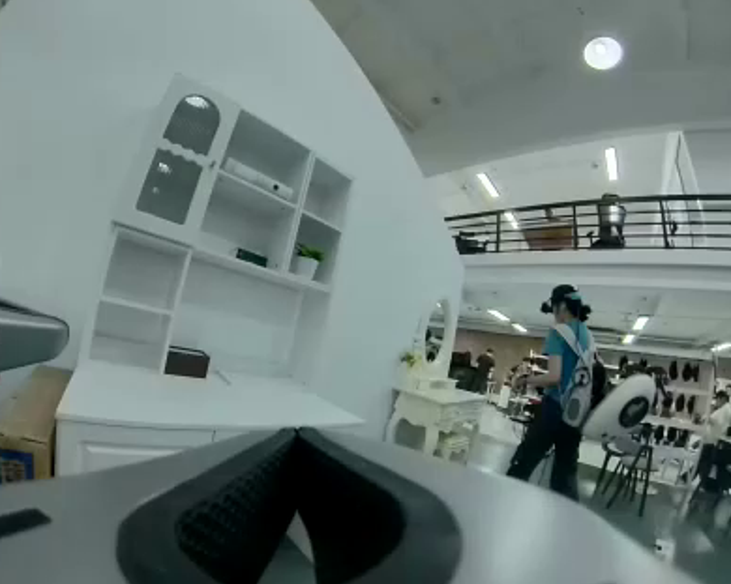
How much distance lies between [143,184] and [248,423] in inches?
33.54

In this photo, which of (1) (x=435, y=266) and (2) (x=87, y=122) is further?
(1) (x=435, y=266)

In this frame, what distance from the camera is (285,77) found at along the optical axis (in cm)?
137.0

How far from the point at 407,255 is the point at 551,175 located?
413.2 cm

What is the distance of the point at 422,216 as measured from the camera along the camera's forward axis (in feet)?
7.922

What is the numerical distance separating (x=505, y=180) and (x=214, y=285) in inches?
218.88

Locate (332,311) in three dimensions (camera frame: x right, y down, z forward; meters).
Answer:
(-0.190, 0.116, 1.654)

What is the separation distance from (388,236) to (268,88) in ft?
4.060

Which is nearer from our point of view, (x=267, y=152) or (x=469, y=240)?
(x=267, y=152)

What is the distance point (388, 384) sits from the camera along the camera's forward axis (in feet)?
6.953

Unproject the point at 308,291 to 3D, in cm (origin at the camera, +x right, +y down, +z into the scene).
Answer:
(-30.2, -0.5, 148.4)

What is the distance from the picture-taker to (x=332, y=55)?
1646 mm

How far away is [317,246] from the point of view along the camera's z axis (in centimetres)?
148.2

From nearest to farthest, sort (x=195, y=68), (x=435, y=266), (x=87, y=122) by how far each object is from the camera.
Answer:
(x=87, y=122)
(x=195, y=68)
(x=435, y=266)

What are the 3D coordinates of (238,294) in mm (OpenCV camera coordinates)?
(-592, 12, 1242)

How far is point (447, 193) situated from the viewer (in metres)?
5.501

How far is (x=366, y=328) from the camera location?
1.889 meters

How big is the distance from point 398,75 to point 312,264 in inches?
159.67

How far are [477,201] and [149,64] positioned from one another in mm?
5632

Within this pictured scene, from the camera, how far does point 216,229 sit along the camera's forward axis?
1148 mm

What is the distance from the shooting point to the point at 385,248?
6.643 feet

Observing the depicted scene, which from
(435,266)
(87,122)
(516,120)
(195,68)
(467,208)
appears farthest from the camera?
(467,208)

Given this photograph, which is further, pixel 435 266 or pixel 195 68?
pixel 435 266
